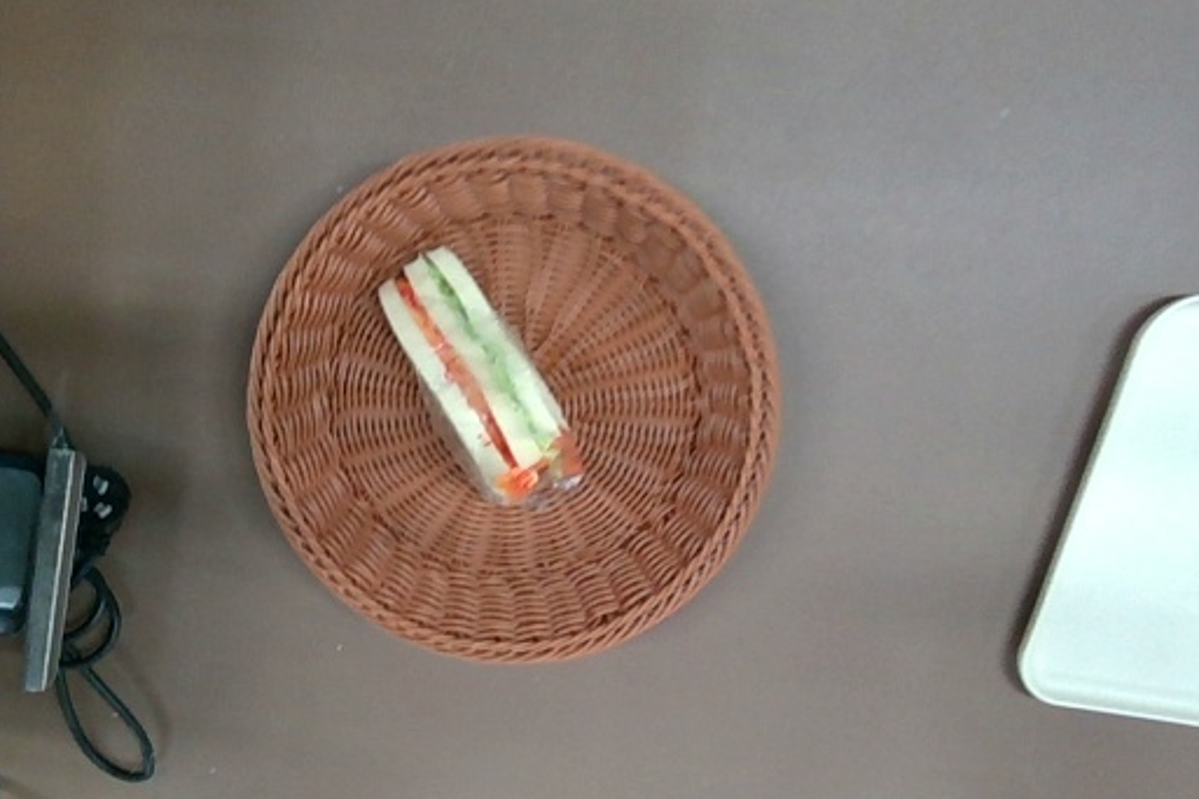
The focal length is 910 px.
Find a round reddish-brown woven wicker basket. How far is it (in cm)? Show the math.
Location: (669, 536)
Edges: (246, 401), (779, 401)
Apparent size = 779 − 246 = 533 px
Real size ≈ 29.2 cm
Depth = focal length × real size ÷ apparent size = 910 × 29.2 ÷ 533 = 49.9 cm
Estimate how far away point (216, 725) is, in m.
0.63
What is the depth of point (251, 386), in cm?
49.8
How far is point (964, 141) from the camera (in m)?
0.50
